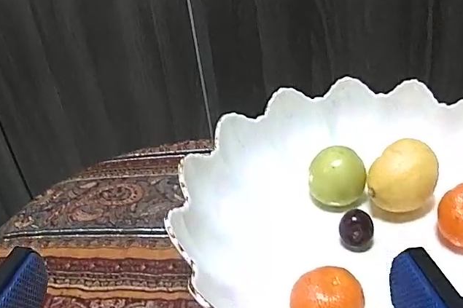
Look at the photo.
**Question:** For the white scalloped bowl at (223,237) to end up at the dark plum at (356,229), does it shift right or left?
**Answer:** right

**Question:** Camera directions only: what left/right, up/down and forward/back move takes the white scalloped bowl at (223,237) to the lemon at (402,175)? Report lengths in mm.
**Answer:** right: 132 millimeters, up: 44 millimeters, back: 6 millimeters

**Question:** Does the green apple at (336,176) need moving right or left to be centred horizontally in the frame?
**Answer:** left

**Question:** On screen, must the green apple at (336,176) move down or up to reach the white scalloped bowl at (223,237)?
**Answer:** down

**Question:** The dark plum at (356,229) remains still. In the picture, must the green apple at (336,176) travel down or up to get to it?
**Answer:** down

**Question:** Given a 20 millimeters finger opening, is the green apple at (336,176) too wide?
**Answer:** yes

